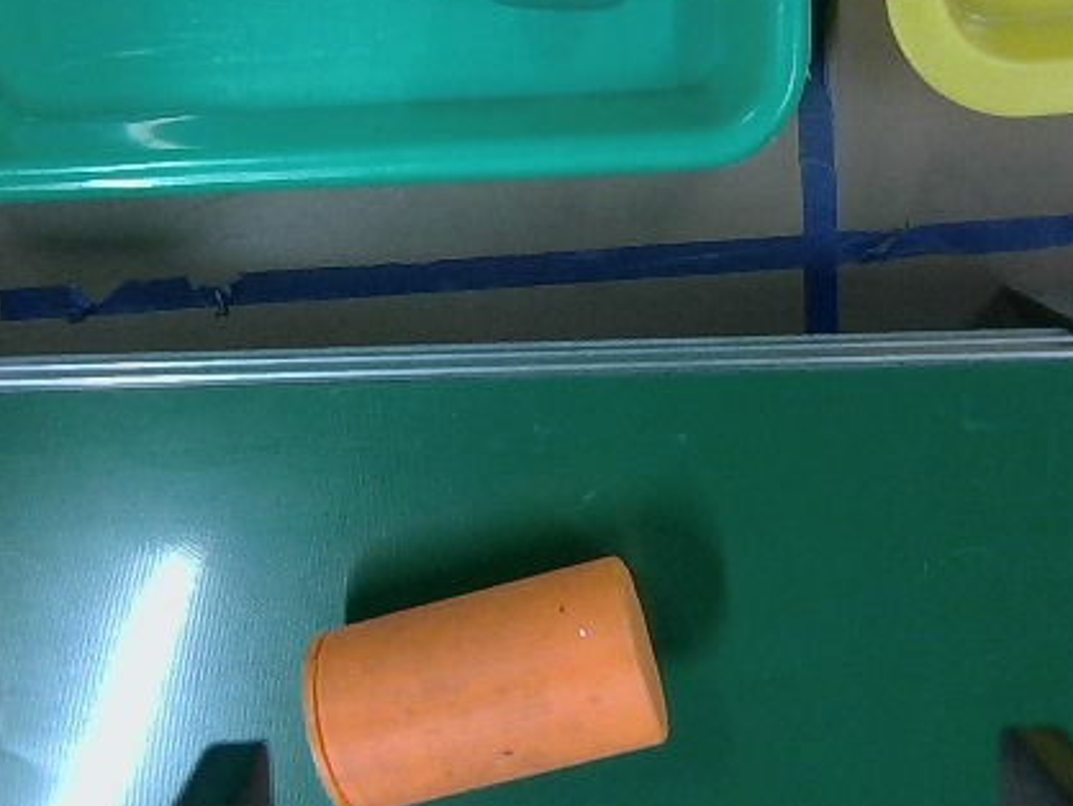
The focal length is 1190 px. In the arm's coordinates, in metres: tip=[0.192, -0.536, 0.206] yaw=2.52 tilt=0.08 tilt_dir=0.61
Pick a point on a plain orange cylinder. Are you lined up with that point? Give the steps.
Plain orange cylinder: pixel (486, 681)
Going straight down, the gripper lands at: (602, 454)
Error right in the image ≈ -0.028 m
Error up in the image ≈ -0.046 m
Image right, in the arm's axes = (cos(yaw), sin(yaw)) = (cos(2.52), sin(2.52)) = (-0.813, 0.582)
Image up, in the arm's axes = (-sin(yaw), cos(yaw)) = (-0.582, -0.813)
Move = error right · image right + error up · image up = -0.028 · (-0.813, 0.582) + (-0.046) · (-0.582, -0.813) = (0.050, 0.021) m
Target = tip + move = (0.192, -0.536) + (0.050, 0.021) = (0.242, -0.515) m
Distance to move = √(0.050² + 0.021²) = 0.054 m
Lined up (within 0.02 m)? 0.054 ≥ 0.02, so no
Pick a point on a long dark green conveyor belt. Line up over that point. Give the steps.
Long dark green conveyor belt: pixel (945, 488)
Going straight down, the gripper lands at: (602, 454)
Error right in the image ≈ 0.086 m
Error up in the image ≈ -0.010 m
Image right, in the arm's axes = (cos(yaw), sin(yaw)) = (cos(2.52), sin(2.52)) = (-0.813, 0.582)
Image up, in the arm's axes = (-sin(yaw), cos(yaw)) = (-0.582, -0.813)
Move = error right · image right + error up · image up = 0.086 · (-0.813, 0.582) + (-0.010) · (-0.582, -0.813) = (-0.064, 0.058) m
Target = tip + move = (0.192, -0.536) + (-0.064, 0.058) = (0.128, -0.478) m
Distance to move = √((-0.064)² + 0.058²) = 0.086 m
Lined up to begin with (within 0.02 m)? 0.086 ≥ 0.02, so no
